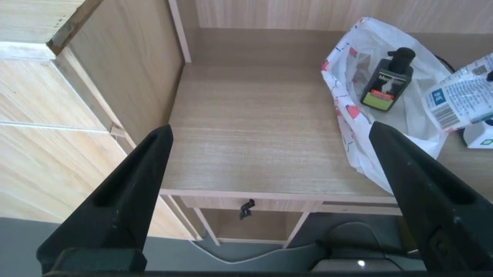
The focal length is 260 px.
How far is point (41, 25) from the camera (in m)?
0.261
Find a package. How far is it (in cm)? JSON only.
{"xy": [373, 38], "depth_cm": 52.5}
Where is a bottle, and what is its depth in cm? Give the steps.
Position in the image: (390, 78)
Opposite edges: (374, 107), (407, 49)
Apparent span = √((407 − 374)² + (107 − 49)²) = 67 px
Real span ≈ 12.6 cm
Distance from the camera = focal length × real span / apparent span = 260 × 12.6 / 67 = 48.9 cm
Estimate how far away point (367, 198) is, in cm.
42.6
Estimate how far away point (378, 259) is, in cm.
99.4
